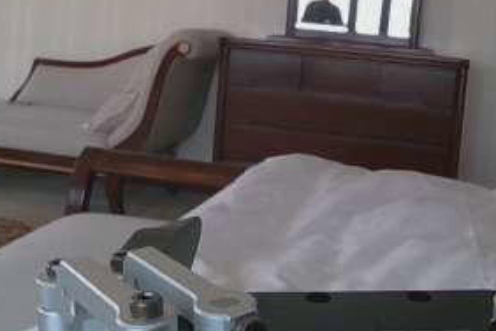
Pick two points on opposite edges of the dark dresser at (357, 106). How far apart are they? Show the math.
Actual size ≈ 111.5 cm
Endpoints: (218, 97), (460, 114)
Apparent size = √((460 − 218)² + (114 − 97)²) = 243 px
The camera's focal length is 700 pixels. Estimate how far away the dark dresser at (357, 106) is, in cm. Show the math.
Depth = focal length × actual size / apparent size = 700 × 111.5 / 243 = 321.2 cm
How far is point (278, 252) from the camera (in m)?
1.029
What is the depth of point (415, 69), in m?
3.132
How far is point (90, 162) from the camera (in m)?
1.805
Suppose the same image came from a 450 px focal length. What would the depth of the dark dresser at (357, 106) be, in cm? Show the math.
Depth = focal length × actual size / apparent size = 450 × 111.5 / 243 = 206.5 cm
